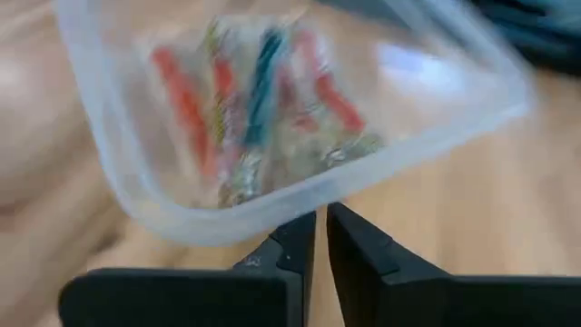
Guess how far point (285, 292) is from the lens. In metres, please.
Around 0.038 m
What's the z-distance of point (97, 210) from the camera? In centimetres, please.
Around 15.7 cm
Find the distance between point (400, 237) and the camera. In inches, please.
Around 6.7 in
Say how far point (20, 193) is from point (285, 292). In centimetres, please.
Around 18.8 cm
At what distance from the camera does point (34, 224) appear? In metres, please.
Around 0.148 m
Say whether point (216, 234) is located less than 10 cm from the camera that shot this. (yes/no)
No
